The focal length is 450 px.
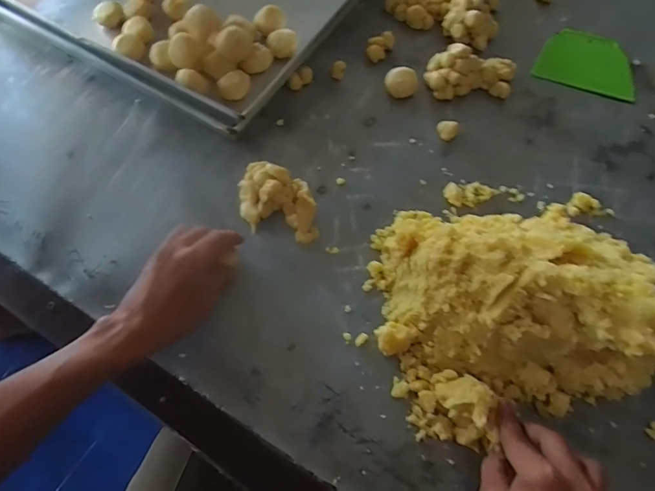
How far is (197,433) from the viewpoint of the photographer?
39.4cm

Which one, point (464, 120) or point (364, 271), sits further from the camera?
point (464, 120)

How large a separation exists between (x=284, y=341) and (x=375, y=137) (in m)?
0.284

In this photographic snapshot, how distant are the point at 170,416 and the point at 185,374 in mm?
38

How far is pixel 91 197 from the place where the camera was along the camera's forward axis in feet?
1.639

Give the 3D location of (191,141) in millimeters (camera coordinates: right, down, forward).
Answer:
(-171, -131, 552)

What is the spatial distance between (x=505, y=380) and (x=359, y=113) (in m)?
0.356

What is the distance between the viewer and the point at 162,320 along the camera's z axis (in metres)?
0.376

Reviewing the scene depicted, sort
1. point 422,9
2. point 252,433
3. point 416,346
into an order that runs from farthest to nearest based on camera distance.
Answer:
point 422,9
point 416,346
point 252,433

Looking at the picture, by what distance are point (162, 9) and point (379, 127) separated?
0.343 m

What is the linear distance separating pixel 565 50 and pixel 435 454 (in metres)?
0.549

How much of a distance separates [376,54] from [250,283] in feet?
1.223

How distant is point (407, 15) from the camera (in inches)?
25.68

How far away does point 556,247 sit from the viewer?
0.392m

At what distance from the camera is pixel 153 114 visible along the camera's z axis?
57.0 cm

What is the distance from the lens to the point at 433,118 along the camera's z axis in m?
0.588

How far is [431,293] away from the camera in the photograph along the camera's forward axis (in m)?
0.429

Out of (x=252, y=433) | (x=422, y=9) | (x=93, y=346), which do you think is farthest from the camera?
(x=422, y=9)

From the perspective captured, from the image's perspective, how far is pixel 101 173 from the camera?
51.7 centimetres

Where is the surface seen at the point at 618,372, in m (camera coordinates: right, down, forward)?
(0.248, 0.109, 0.413)

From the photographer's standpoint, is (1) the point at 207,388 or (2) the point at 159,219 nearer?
(1) the point at 207,388

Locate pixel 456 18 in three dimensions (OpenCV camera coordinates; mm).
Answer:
(173, -308, 631)

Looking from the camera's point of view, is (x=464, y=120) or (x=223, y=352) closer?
(x=223, y=352)
